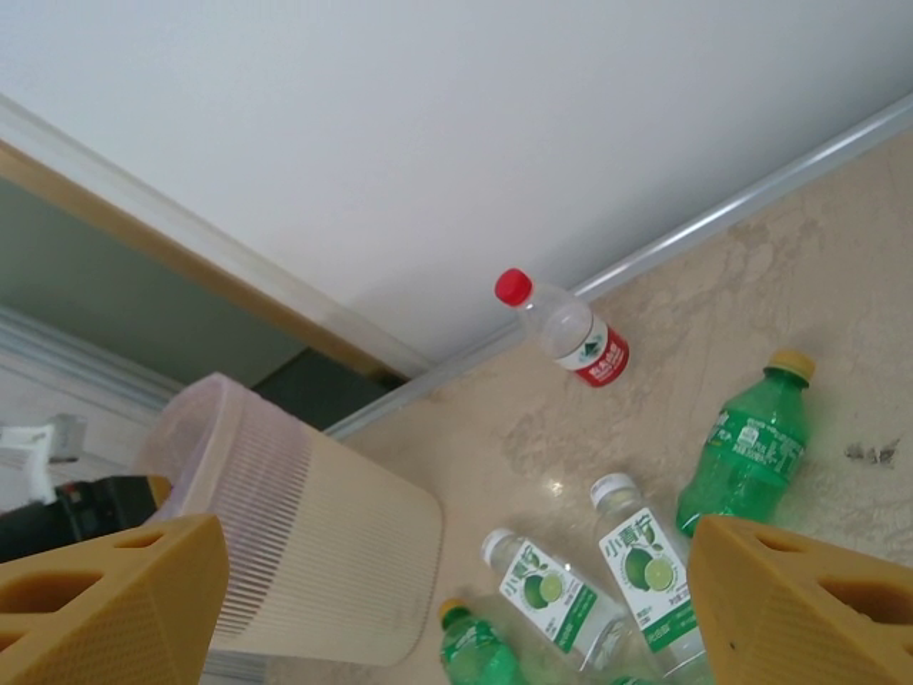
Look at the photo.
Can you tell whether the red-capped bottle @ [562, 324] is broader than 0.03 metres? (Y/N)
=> Y
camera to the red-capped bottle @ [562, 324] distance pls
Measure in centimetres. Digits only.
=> 52.3
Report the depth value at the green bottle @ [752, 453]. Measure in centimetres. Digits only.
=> 39.0
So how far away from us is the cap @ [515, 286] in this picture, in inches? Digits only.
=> 19.4
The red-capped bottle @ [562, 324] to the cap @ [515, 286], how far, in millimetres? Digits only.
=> 64
